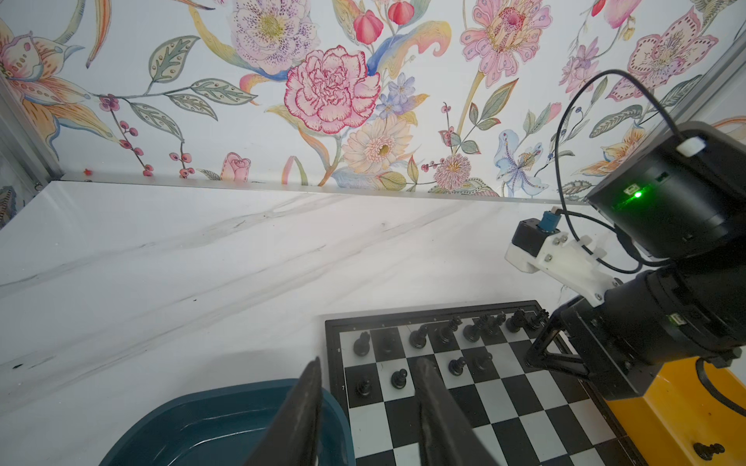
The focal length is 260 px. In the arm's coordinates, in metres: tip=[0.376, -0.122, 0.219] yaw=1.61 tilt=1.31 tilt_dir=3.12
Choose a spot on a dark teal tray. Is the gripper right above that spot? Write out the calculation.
Dark teal tray: pixel (208, 428)
Going straight down, the gripper lands: below the picture
Offset right in the picture: about -0.099 m
Offset up in the picture: about 0.025 m
Picture right, in the arm's axes = (cos(yaw), sin(yaw)) = (cos(1.61), sin(1.61)) = (-0.039, 0.999)
Picture up, in the arm's axes = (-sin(yaw), cos(yaw)) = (-0.999, -0.039)
Move = offset right * picture right + offset up * picture up = -0.099 * (-0.039, 0.999) + 0.025 * (-0.999, -0.039) = (-0.021, -0.100) m
Goal = tip + move = (0.376, -0.122) + (-0.021, -0.100) = (0.355, -0.222) m
Length of the move = sqrt((-0.021)^2 + (-0.100)^2) = 0.102 m
Lined up (within 0.02 m)? 0.102 >= 0.02, so no
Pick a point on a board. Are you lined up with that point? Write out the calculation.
Board: pixel (540, 418)
Going straight down, the gripper lands: below the picture
Offset right in the picture: about 0.229 m
Offset up in the picture: about 0.041 m
Picture right, in the arm's axes = (cos(yaw), sin(yaw)) = (cos(1.61), sin(1.61)) = (-0.039, 0.999)
Picture up, in the arm's axes = (-sin(yaw), cos(yaw)) = (-0.999, -0.039)
Move = offset right * picture right + offset up * picture up = 0.229 * (-0.039, 0.999) + 0.041 * (-0.999, -0.039) = (-0.050, 0.227) m
Goal = tip + move = (0.376, -0.122) + (-0.050, 0.227) = (0.326, 0.105) m
Length of the move = sqrt((-0.050)^2 + 0.227^2) = 0.232 m
Lined up (within 0.02 m)? 0.232 >= 0.02, so no
